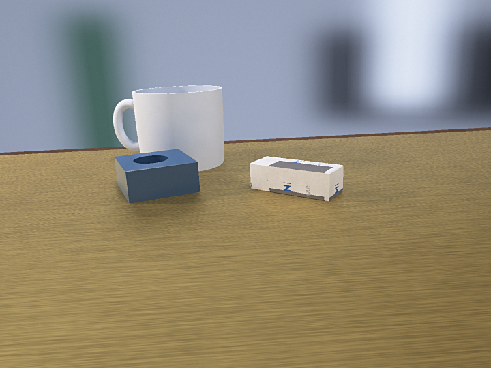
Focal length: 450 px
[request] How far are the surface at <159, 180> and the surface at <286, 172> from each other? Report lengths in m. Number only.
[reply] 0.106
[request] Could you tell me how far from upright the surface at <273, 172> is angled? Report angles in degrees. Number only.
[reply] 0
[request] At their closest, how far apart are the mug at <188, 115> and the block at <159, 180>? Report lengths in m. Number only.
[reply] 0.006
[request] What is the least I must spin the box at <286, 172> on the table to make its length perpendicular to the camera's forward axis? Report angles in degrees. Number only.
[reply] 34
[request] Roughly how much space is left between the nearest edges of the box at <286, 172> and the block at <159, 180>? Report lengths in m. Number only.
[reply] 0.045
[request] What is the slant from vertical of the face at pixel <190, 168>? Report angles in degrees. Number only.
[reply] 0
